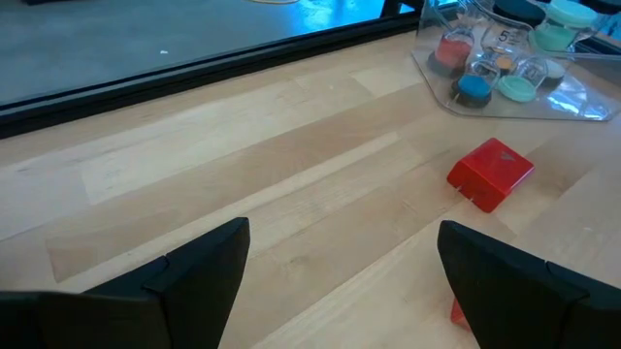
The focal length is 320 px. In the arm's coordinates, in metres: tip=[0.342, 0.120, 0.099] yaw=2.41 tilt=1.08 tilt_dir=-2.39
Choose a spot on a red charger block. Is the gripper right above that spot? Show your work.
Red charger block: at (488, 173)
Going straight down, the gripper lands at: (300, 326)
Offset right in the picture ≈ 0.146 m
Offset up in the picture ≈ 0.115 m
Picture right, in the arm's axes = (cos(yaw), sin(yaw)) = (cos(2.41), sin(2.41)) = (-0.744, 0.668)
Picture up, in the arm's axes = (-sin(yaw), cos(yaw)) = (-0.668, -0.744)
Move = offset right * picture right + offset up * picture up = 0.146 * (-0.744, 0.668) + 0.115 * (-0.668, -0.744) = (-0.185, 0.012) m
Goal = tip + move = (0.342, 0.120) + (-0.185, 0.012) = (0.157, 0.132) m
Length of the move = sqrt((-0.185)^2 + 0.012^2) = 0.185 m
Lined up (within 0.02 m)? 0.185 >= 0.02, so no
